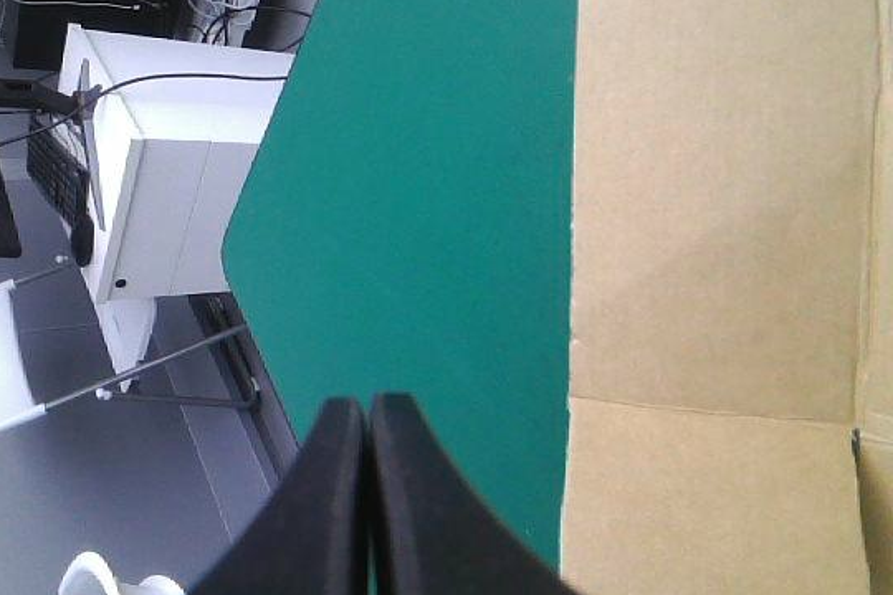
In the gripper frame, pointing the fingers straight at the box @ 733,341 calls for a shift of 13.6cm to the right and 6.8cm down.
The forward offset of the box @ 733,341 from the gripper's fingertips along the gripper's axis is 16.5cm.
